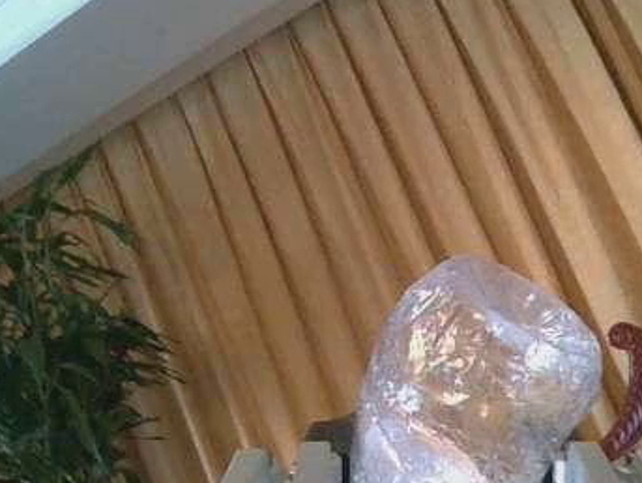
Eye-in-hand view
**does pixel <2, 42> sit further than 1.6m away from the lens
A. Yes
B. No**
A

